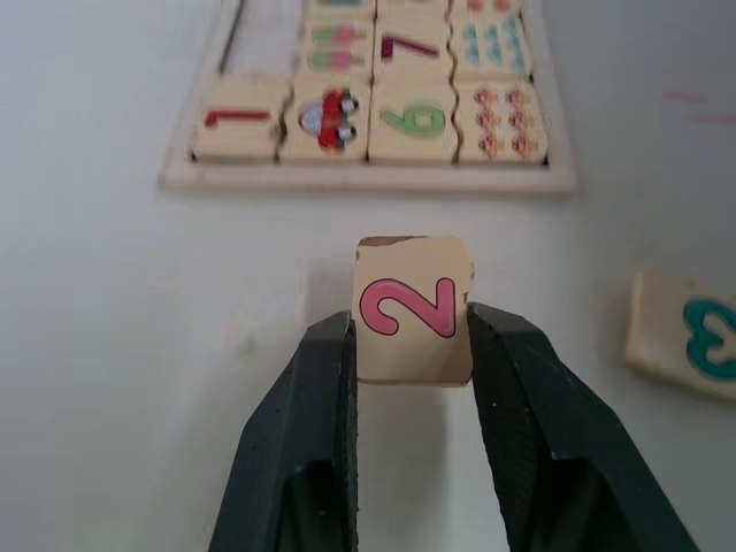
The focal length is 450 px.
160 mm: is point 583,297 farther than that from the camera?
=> nope
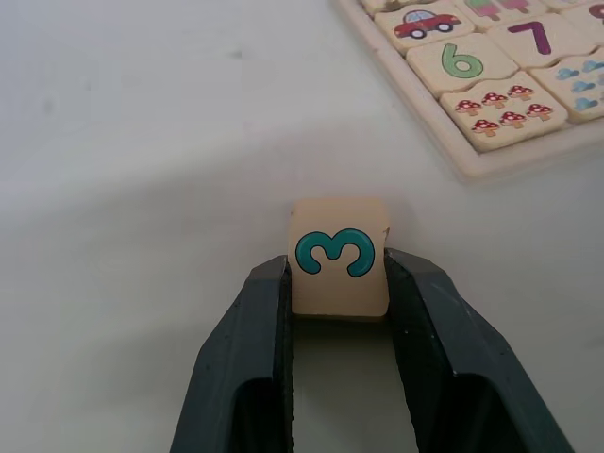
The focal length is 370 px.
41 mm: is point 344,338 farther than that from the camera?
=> yep
